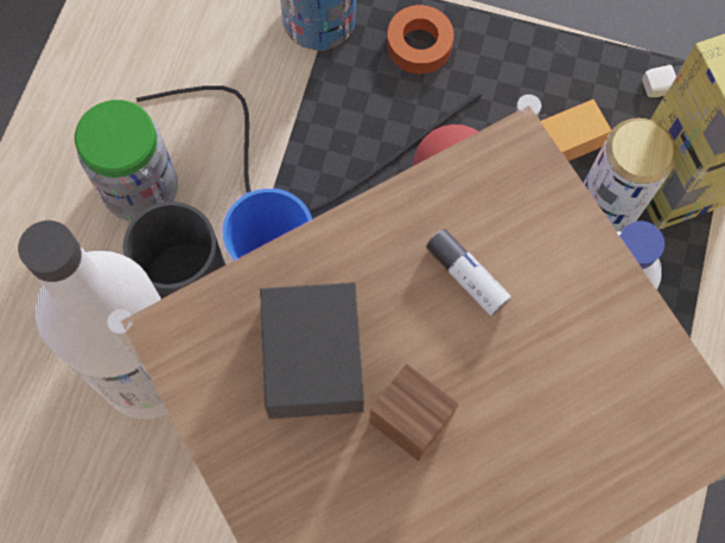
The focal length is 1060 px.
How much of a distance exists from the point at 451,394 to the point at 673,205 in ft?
1.297

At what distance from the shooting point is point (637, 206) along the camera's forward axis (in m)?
0.818

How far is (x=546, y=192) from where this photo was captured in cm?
56.9

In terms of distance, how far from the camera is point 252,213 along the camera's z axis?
0.831 metres

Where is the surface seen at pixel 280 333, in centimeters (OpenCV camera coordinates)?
(-4.0, 3.0, 51.4)

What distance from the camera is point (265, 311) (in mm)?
517

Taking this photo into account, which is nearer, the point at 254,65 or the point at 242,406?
the point at 242,406

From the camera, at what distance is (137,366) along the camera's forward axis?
27.71 inches

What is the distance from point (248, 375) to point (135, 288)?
0.159m

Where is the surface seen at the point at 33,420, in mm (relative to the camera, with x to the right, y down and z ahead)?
(-260, 118, 844)

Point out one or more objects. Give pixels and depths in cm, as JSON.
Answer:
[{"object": "battery", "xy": [468, 272], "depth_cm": 54.0}, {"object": "box", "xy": [311, 350], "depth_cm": 51.1}]

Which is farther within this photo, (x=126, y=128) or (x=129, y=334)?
(x=126, y=128)

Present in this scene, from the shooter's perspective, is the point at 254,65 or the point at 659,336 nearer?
the point at 659,336

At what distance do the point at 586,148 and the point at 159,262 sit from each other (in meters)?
0.376

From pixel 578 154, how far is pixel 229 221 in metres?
0.315

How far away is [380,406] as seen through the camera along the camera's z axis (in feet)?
1.621

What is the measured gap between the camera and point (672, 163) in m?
0.775

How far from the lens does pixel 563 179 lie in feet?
1.876
